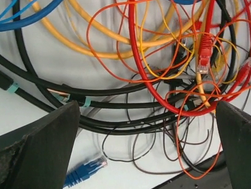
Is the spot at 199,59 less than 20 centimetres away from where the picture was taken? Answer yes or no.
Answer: No.
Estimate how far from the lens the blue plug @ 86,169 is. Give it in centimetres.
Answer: 25.3 centimetres.
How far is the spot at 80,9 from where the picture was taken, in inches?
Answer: 8.5 inches.
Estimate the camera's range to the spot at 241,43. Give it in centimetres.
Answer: 36.7 centimetres.
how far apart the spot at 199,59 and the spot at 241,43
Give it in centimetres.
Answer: 15.7 centimetres.
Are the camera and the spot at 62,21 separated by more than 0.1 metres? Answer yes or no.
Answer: Yes.
